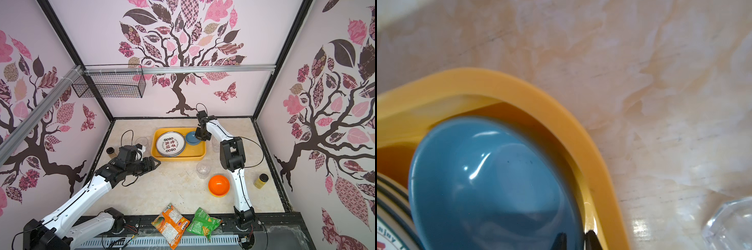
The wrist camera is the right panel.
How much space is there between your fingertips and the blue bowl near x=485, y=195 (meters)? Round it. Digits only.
0.08
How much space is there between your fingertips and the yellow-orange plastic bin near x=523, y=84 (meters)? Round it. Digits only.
0.08
